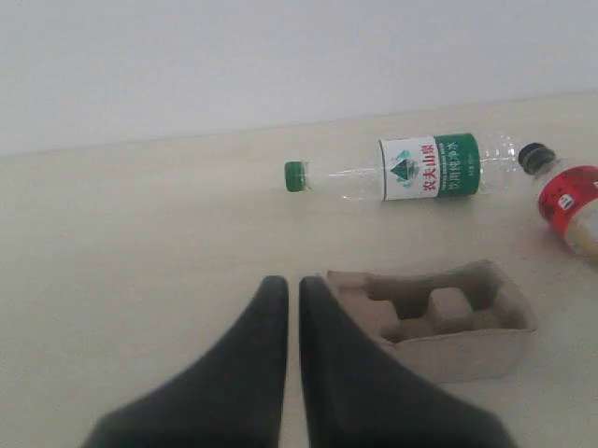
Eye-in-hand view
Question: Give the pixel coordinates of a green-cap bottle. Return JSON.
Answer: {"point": [420, 168]}

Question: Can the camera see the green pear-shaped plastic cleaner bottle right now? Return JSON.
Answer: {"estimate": false}

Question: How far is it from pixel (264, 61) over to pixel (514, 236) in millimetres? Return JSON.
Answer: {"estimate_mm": 394}

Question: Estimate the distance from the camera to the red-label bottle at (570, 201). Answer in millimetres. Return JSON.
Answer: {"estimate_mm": 380}

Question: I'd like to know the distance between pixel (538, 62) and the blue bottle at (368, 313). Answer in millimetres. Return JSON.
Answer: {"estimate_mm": null}

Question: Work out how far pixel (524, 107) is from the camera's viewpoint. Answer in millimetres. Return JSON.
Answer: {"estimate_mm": 633}

